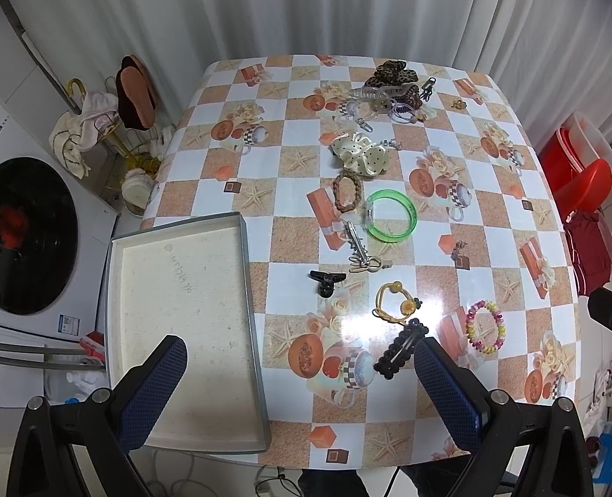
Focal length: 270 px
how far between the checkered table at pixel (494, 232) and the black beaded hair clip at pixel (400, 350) About 0.241 m.
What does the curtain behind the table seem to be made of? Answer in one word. Fabric
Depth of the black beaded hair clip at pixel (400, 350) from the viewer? About 0.298 m.
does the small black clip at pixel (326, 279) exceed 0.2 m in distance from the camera Yep.
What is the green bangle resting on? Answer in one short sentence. The green bangle is resting on the checkered table.
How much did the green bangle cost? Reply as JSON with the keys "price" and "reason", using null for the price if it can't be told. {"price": null, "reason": "The photo doesn't show what the bangle cost."}
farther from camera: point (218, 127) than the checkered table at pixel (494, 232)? Yep.
